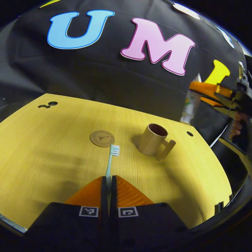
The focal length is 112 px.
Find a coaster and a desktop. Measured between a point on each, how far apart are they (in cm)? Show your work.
Coaster: at (102, 138), depth ≈ 41.3 cm
Desktop: at (27, 157), depth ≈ 25.8 cm
Offset across the image ≈ 22.7 cm
Depth offset = 41.3 - 25.8 = 15.5 cm
Total distance = √(offset across the image² + depth offset²) = √(22.7² + 15.5²) = 27.5 cm
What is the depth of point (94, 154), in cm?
34.4
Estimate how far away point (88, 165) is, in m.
0.304
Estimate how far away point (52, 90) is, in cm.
60.1
